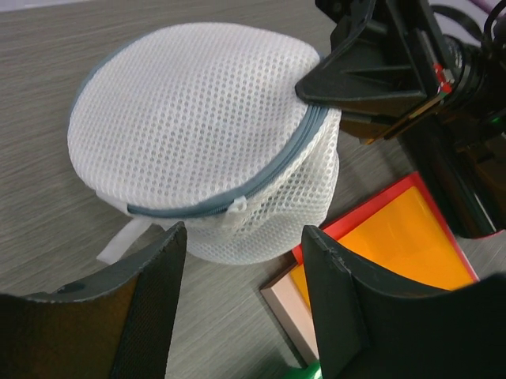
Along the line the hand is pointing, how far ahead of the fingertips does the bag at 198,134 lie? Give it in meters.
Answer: About 0.056 m, forward only.
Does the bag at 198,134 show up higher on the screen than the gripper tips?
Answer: Yes.
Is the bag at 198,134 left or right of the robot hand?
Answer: That's left.
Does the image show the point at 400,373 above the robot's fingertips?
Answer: No.
